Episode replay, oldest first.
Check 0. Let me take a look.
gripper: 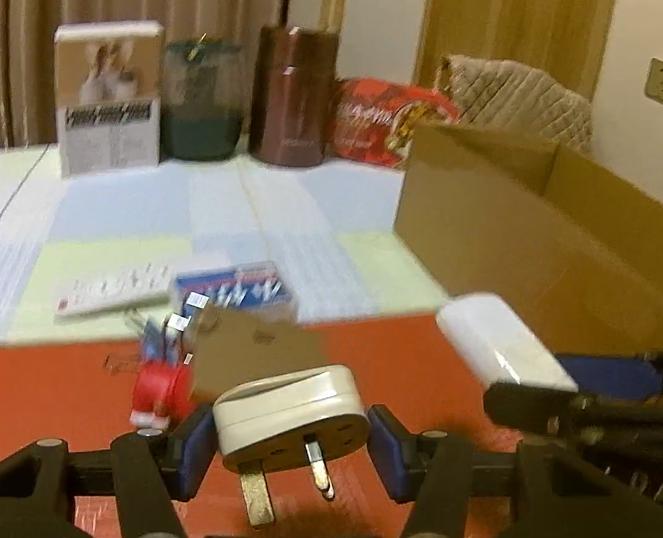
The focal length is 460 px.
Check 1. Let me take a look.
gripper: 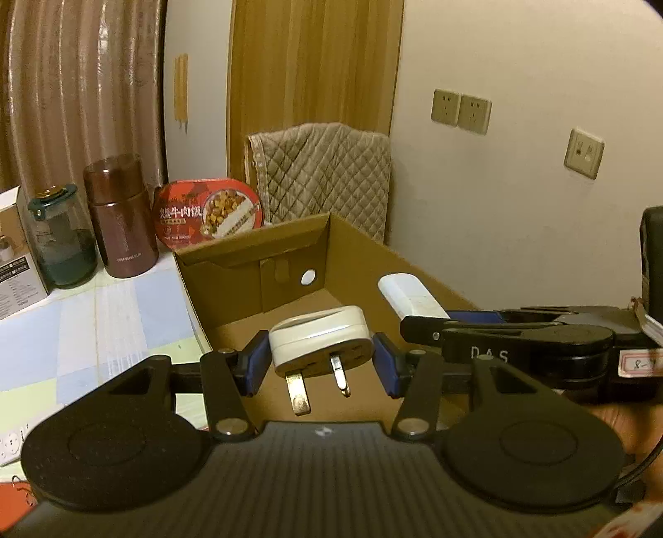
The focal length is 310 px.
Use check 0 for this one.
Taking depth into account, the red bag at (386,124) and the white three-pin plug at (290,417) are 60 cm apart.
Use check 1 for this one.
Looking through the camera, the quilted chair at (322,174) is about 70 cm away.
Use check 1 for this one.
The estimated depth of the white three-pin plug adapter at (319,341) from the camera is 13 cm.
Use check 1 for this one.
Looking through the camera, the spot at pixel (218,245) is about 33 cm away.
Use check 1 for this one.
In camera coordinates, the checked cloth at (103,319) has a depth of 37 cm.
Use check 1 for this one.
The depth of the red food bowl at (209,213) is 52 cm.
